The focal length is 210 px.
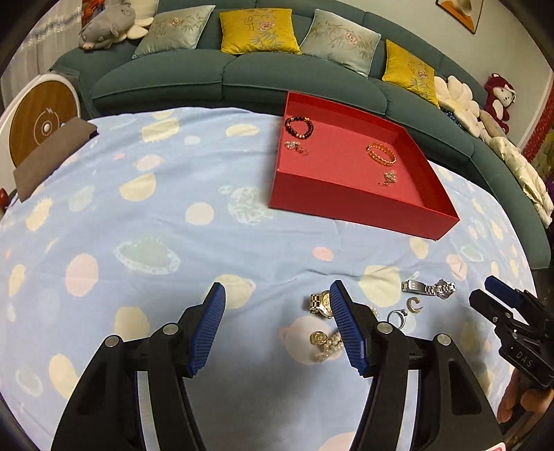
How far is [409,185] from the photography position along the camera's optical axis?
0.984ft

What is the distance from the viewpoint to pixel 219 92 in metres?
0.708

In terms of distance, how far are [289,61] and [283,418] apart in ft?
3.538

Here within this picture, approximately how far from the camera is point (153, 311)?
0.141m

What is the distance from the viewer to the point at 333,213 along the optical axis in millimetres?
218

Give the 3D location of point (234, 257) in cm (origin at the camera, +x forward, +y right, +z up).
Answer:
(18.3, -3.7, -2.1)

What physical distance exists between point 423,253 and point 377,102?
2.649 ft

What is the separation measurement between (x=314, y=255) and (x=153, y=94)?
93.9cm

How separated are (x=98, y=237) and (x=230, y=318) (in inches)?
6.28

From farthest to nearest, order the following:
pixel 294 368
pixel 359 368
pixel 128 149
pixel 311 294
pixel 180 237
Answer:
pixel 128 149 > pixel 180 237 > pixel 311 294 > pixel 294 368 > pixel 359 368

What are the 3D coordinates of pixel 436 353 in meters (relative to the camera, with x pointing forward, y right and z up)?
(0.054, 0.059, -0.045)

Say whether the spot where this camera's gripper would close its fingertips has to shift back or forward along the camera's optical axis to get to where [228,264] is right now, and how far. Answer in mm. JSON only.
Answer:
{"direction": "forward", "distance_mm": 47}

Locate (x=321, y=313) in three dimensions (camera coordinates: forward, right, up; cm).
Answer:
(15.8, 3.4, -6.3)

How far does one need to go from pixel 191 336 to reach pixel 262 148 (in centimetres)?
25.9

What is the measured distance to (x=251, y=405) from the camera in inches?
4.56

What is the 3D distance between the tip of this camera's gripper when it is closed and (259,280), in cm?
4.6

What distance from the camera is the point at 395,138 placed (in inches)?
13.97

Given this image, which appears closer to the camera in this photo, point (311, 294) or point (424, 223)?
point (311, 294)

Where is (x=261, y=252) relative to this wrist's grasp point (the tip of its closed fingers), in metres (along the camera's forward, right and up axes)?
(0.059, -0.014, 0.018)

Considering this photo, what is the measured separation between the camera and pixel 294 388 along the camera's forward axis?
128 mm

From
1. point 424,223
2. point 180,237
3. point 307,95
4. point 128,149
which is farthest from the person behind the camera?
point 307,95

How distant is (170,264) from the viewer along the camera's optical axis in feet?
0.547

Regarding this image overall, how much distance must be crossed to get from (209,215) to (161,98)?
0.847 m

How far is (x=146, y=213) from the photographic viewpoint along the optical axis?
19.0cm

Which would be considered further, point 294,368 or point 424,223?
point 424,223

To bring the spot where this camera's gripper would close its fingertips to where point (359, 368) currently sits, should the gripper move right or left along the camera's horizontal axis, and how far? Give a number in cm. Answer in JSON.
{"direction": "right", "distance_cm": 3.1}
